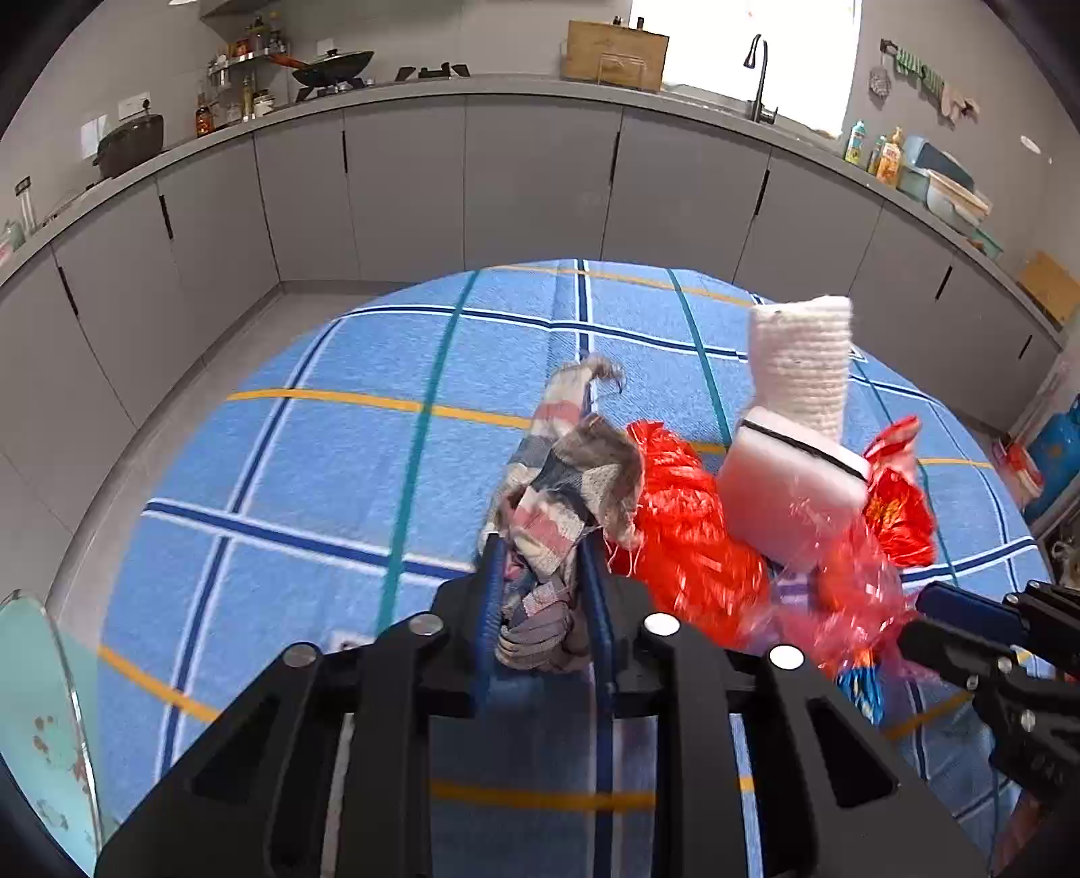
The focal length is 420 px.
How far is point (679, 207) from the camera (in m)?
1.005
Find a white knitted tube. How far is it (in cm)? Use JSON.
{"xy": [800, 342], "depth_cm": 12.7}
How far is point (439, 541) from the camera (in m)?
0.156
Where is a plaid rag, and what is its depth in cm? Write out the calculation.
Pixel: (572, 477)
Endpoints: (497, 488), (634, 543)
Apparent size = √((634 − 497)² + (543 − 488)²) = 148 px
Real size ≈ 4.6 cm
Distance from the camera = focal length × real size ÷ apparent size = 420 × 4.6 ÷ 148 = 13.1 cm
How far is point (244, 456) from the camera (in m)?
0.163
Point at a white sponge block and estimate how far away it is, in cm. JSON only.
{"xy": [789, 485], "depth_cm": 13.0}
